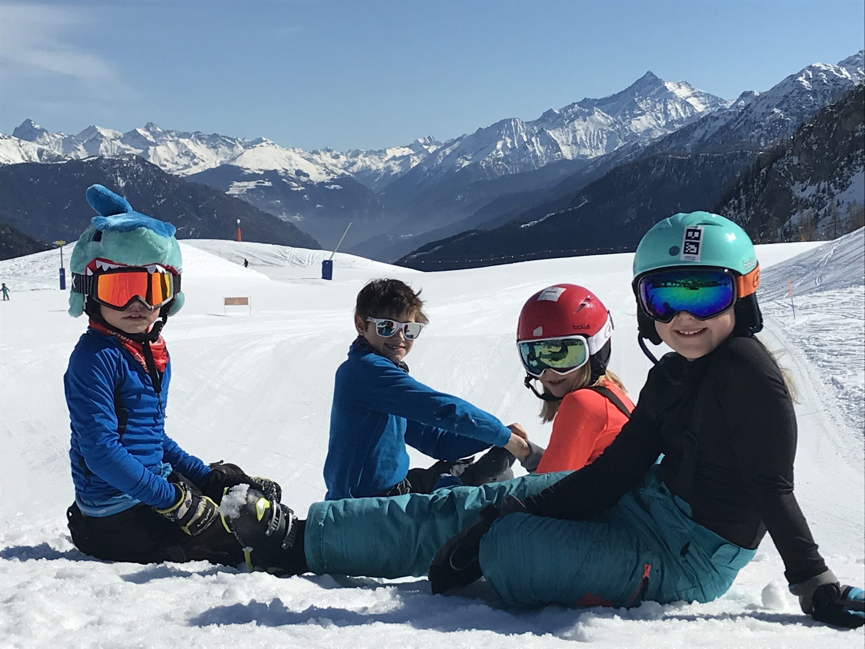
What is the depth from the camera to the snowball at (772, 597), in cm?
275.8
